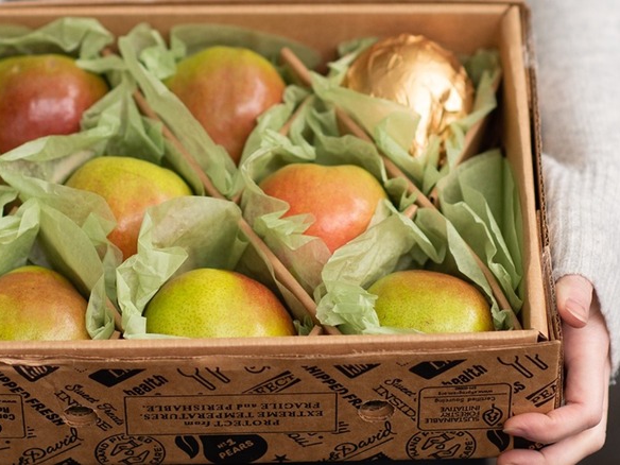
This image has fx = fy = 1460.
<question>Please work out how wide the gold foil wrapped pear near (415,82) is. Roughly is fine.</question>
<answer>About 74 mm.</answer>
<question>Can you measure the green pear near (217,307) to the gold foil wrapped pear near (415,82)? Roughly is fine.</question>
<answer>About 209 mm.</answer>
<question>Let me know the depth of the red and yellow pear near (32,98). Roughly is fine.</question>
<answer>About 897 mm.</answer>
